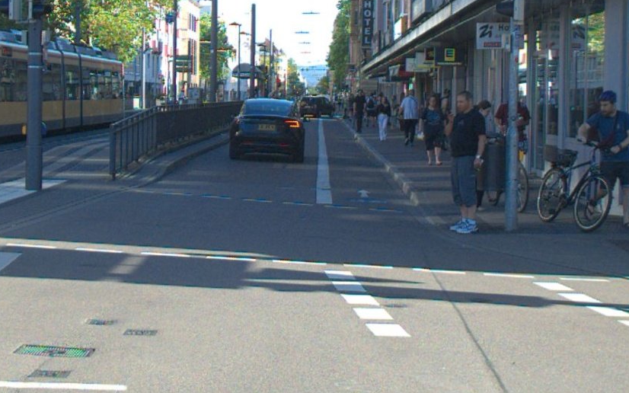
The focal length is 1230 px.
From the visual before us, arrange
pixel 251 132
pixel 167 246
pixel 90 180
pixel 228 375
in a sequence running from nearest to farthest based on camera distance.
pixel 228 375, pixel 167 246, pixel 90 180, pixel 251 132

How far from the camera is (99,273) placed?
1078 centimetres

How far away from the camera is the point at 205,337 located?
824 cm

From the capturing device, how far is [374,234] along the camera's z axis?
49.3 feet

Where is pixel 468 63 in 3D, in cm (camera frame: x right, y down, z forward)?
(423, -349, 3424)

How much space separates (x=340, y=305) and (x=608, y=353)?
219cm

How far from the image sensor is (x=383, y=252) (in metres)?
13.3

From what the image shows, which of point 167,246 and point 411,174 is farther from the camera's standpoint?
point 411,174

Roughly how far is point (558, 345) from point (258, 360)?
221cm

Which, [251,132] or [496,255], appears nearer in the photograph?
[496,255]

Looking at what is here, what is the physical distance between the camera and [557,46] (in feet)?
80.5

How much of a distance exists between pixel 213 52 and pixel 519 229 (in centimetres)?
3034

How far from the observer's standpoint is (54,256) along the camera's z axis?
1167 cm

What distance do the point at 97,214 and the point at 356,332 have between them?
26.2ft

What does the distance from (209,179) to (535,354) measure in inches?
604

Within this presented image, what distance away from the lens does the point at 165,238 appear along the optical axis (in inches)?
539

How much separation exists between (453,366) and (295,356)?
3.18ft

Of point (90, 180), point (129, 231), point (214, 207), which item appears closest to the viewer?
point (129, 231)

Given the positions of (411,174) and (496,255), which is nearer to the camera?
(496,255)

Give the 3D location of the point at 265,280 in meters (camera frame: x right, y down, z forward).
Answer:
(-0.43, 0.70, 10.80)

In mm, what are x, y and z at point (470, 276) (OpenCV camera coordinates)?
(1476, 716, 11985)

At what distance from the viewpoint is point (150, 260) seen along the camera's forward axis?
11892 mm

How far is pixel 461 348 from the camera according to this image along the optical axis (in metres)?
8.28
